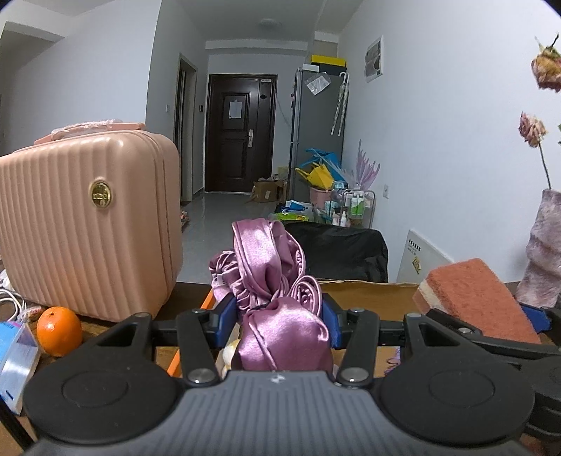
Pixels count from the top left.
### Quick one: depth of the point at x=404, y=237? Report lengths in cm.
139.6

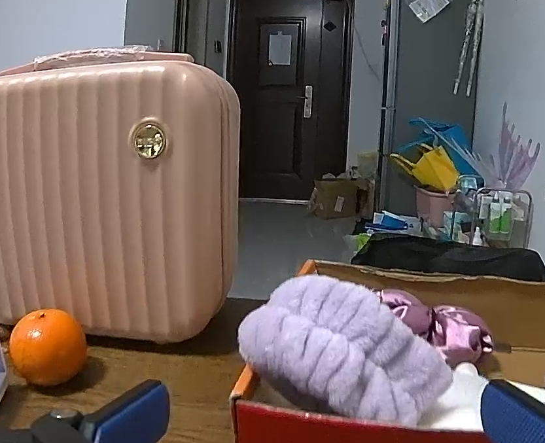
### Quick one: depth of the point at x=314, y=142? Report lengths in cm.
473.1

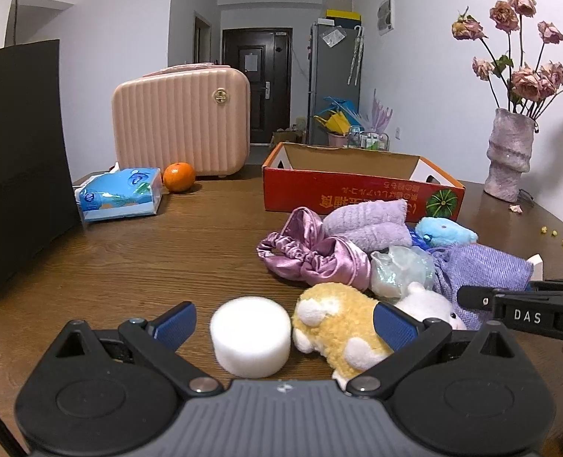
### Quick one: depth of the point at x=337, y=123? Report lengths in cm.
258.0

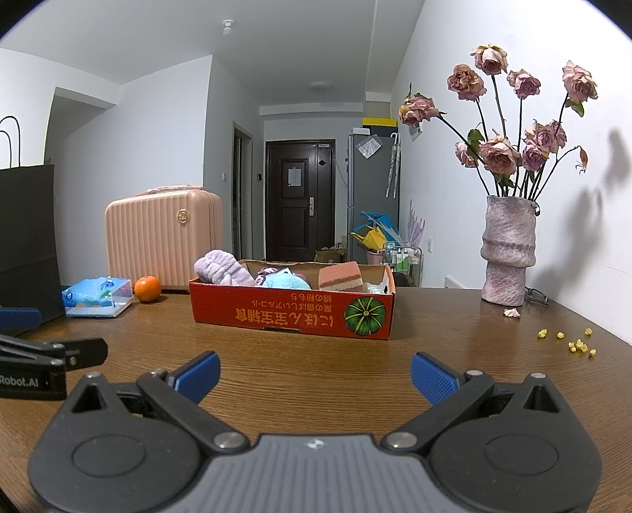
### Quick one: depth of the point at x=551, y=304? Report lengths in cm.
56.6

